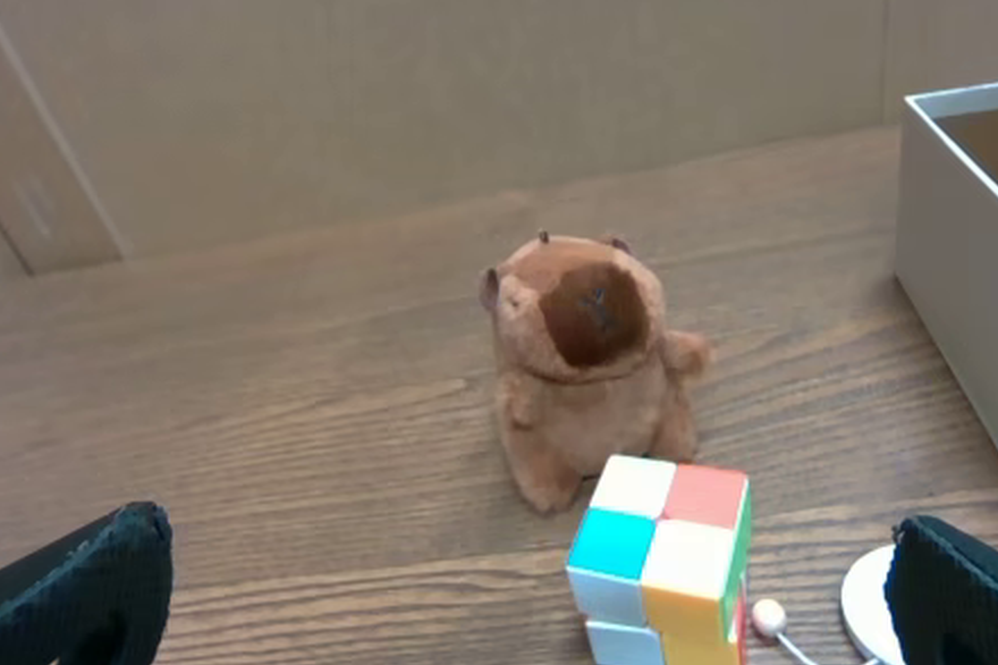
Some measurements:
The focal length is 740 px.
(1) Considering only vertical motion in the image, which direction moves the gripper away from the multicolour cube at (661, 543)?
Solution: Up.
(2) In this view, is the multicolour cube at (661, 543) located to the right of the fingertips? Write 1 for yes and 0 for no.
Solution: 1
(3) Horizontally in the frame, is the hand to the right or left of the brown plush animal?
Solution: Left.
